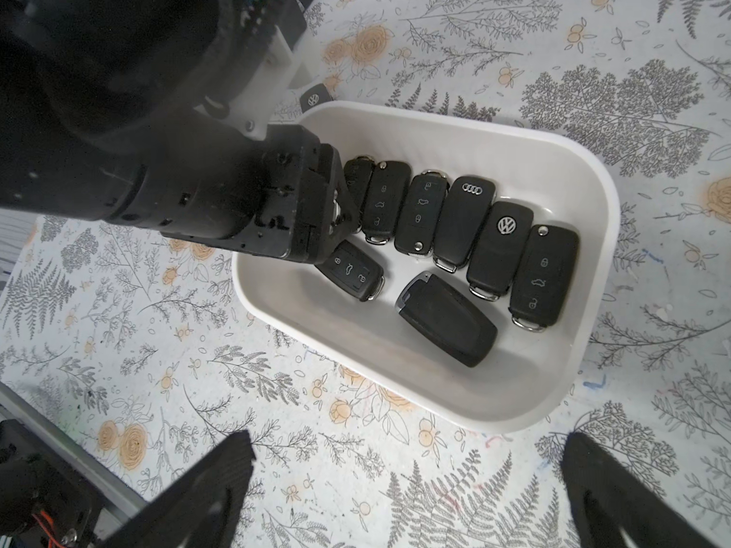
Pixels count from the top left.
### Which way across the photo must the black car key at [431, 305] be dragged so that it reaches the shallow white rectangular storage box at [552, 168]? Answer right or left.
right

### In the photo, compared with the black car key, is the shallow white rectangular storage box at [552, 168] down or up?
up

